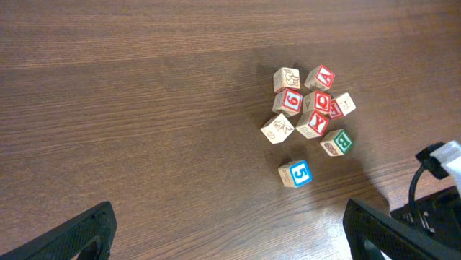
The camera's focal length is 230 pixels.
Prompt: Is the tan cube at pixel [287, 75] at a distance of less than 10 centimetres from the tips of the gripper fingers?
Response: no

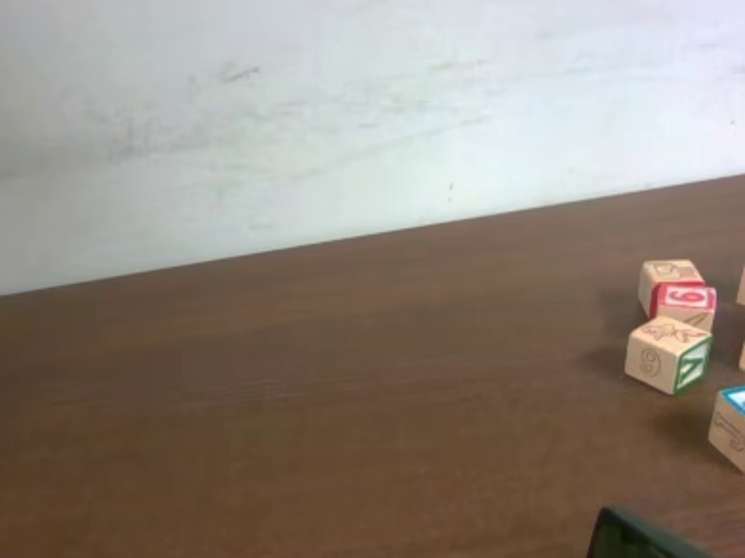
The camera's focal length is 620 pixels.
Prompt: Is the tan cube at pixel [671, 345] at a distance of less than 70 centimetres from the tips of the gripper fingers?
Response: yes

